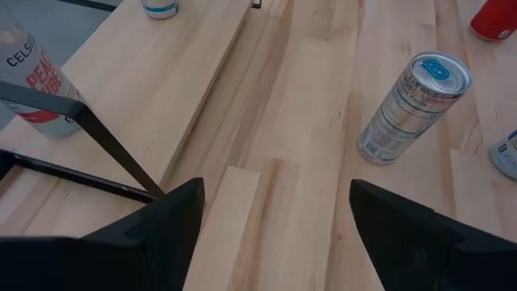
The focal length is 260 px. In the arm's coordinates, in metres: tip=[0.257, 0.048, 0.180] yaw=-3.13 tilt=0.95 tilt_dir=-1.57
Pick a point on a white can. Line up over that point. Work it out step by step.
White can: at (29, 69)
Spot straight below the gripper: (268, 272)
Gap right in the picture ~ -0.206 m
Gap up in the picture ~ 0.132 m
Picture right, in the arm's axes = (cos(yaw), sin(yaw)) = (cos(-3.13), sin(-3.13)) = (-1.000, -0.012)
Picture up, in the arm's axes = (-sin(yaw), cos(yaw)) = (0.012, -1.000)
Move = gap right * picture right + gap up * picture up = -0.206 * (-1.000, -0.012) + 0.132 * (0.012, -1.000) = (0.208, -0.130) m
Goal = tip + move = (0.257, 0.048) + (0.208, -0.130) = (0.465, -0.082) m
Distance to move = sqrt(0.208**2 + (-0.130)**2) = 0.245 m
Lined up before the move (within 0.02 m)? 0.245 >= 0.02, so no
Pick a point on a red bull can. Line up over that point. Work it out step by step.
Red bull can: at (433, 82)
Spot straight below the gripper: (268, 272)
Gap right in the picture ~ 0.141 m
Gap up in the picture ~ 0.129 m
Picture right, in the arm's axes = (cos(yaw), sin(yaw)) = (cos(-3.13), sin(-3.13)) = (-1.000, -0.012)
Picture up, in the arm's axes = (-sin(yaw), cos(yaw)) = (0.012, -1.000)
Move = gap right * picture right + gap up * picture up = 0.141 * (-1.000, -0.012) + 0.129 * (0.012, -1.000) = (-0.139, -0.131) m
Goal = tip + move = (0.257, 0.048) + (-0.139, -0.131) = (0.118, -0.083) m
Distance to move = sqrt((-0.139)**2 + (-0.131)**2) = 0.191 m
Lined up before the move (within 0.02 m)? 0.191 >= 0.02, so no
